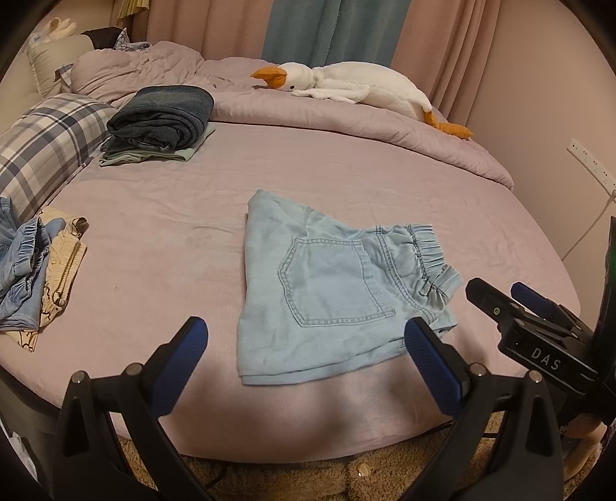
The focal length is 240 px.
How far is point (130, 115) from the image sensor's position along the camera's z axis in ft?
1.01

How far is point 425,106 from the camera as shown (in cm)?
71.7

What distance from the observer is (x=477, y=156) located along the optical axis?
709 millimetres

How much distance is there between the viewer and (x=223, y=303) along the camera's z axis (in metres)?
0.23

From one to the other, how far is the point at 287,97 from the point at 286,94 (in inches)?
2.19

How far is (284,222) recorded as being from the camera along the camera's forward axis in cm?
25.2

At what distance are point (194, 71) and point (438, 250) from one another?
47.60 inches

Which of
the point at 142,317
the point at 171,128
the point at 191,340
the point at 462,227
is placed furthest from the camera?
the point at 462,227

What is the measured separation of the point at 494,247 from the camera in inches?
15.92

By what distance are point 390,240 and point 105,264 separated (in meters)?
0.36

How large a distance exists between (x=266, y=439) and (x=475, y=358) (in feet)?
0.86

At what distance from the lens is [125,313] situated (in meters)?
0.19

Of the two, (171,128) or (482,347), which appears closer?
(482,347)

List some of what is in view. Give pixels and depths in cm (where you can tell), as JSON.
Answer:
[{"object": "plaid pillow", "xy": [42, 150]}, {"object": "round bed", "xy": [161, 215], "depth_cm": 29.3}, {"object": "light blue denim shorts", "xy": [327, 285], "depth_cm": 24.6}]

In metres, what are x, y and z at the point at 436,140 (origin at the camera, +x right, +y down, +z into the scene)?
(0.446, -0.389, 0.666)

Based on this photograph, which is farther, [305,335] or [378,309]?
[378,309]

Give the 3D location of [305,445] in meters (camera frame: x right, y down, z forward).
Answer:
(-0.003, 0.162, 0.148)

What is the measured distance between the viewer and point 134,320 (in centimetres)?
18.8
